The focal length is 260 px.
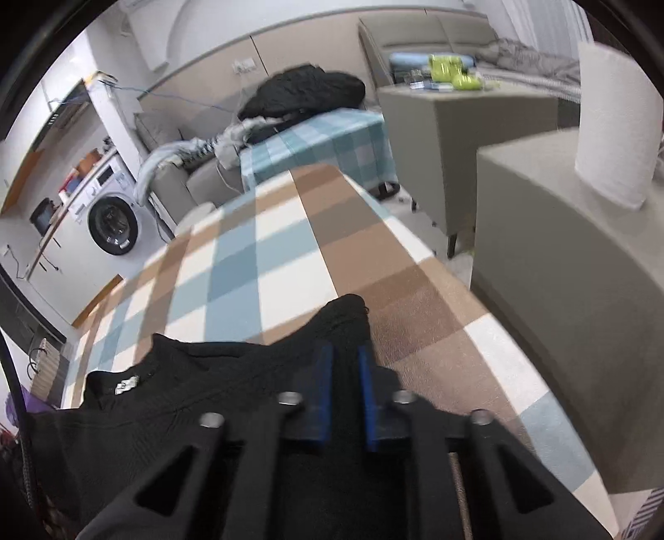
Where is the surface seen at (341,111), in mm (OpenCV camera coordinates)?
(0, -993, 1187)

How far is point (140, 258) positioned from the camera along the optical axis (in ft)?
5.501

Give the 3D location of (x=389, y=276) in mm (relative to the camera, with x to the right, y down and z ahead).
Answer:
(37, -8, 194)

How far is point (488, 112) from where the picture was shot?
0.392 meters

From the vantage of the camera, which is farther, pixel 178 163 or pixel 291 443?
pixel 178 163

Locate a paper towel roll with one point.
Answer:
[614,121]

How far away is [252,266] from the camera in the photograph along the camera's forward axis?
10.36 inches

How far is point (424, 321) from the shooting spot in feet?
0.527

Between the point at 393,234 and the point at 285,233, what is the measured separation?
128 millimetres

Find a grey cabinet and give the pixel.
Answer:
(560,249)

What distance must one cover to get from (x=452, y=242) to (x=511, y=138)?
1.265 ft

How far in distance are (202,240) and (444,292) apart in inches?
14.40

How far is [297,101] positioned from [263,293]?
156.4 centimetres

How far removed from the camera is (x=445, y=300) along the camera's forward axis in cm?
16.5

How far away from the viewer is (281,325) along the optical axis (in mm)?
198

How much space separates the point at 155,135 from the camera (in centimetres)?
129.9

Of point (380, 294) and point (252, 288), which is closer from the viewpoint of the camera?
point (380, 294)

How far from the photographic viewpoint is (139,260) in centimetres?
167.8

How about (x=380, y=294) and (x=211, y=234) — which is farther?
(x=211, y=234)
